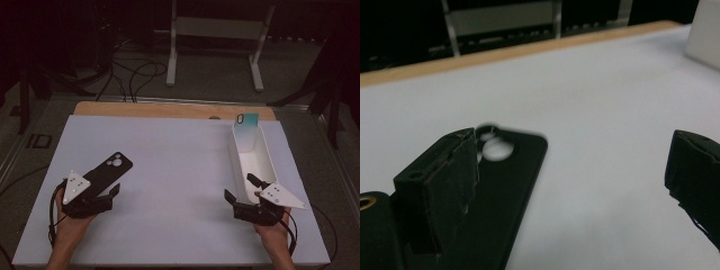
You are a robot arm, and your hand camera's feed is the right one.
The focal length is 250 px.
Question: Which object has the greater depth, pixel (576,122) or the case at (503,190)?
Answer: Probably pixel (576,122).

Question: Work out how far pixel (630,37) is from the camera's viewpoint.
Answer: Looks like 49.2 cm.

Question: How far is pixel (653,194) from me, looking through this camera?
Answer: Looks like 20.0 cm.

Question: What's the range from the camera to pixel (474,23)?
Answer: Depth: 158.6 cm.

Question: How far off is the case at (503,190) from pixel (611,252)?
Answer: About 9.1 cm apart.

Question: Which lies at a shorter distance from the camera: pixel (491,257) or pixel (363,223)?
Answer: I'd say pixel (363,223).

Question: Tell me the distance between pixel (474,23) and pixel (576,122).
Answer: Best guess: 155.8 cm.

